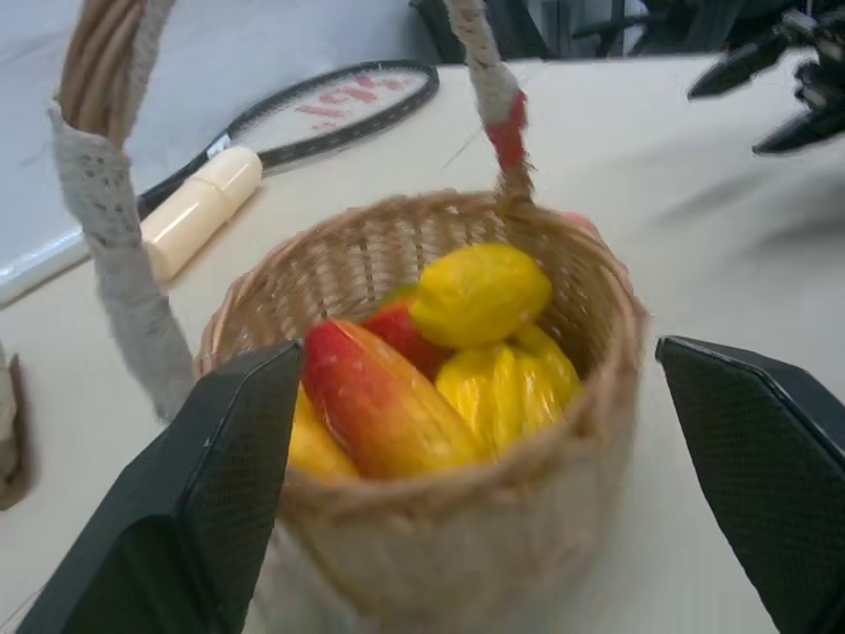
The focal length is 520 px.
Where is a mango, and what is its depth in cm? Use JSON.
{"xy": [384, 412], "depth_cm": 20.5}
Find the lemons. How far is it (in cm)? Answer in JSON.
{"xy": [479, 295], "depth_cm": 23.6}
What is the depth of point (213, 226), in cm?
52.0
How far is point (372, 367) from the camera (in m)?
0.215
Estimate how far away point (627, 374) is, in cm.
16.8
